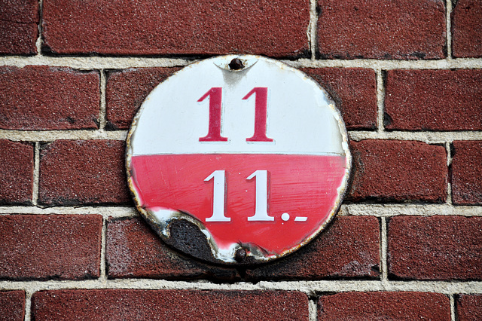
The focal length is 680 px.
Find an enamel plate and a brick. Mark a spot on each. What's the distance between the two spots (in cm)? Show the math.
Enamel plate: at (238, 160), depth ≈ 52.4 cm
Brick: at (168, 305), depth ≈ 51.9 cm
Offset in the image plane ≈ 12.3 cm
Depth offset = 52.4 − 51.9 = 0.5 cm
Distance = √(offset in the image plane² + depth offset²) = √(12.3² + 0.5²) = 12.3 cm
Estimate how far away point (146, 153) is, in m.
0.529
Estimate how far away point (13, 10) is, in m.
0.548
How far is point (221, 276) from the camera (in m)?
0.524
